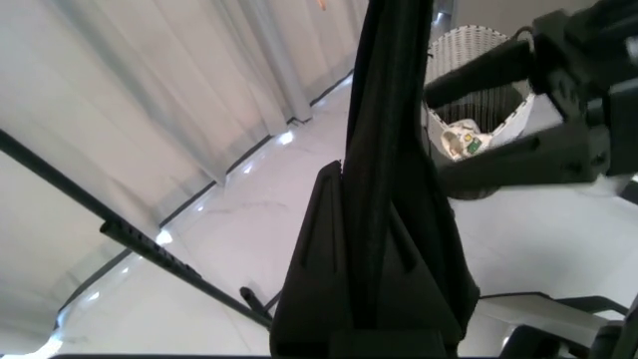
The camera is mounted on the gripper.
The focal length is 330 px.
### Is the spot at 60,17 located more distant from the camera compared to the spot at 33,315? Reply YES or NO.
NO

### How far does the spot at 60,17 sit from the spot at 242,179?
2.9 ft

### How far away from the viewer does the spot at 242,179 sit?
5.2 ft

